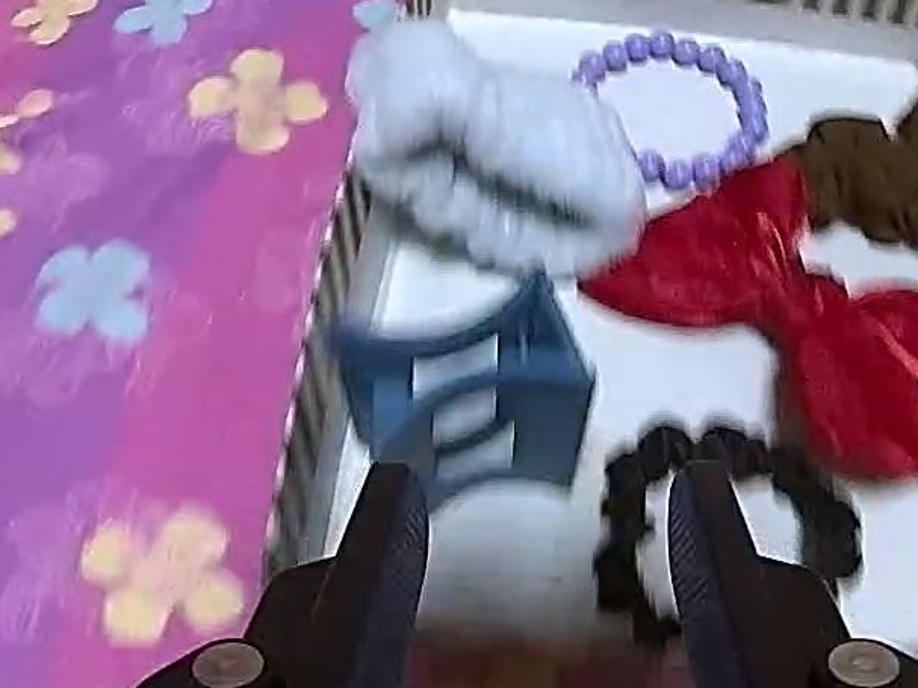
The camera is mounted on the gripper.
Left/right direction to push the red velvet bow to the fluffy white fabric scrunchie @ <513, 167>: left.
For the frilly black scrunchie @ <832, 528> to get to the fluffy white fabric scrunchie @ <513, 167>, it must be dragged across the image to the left.
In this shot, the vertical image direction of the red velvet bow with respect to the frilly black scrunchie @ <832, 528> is up.
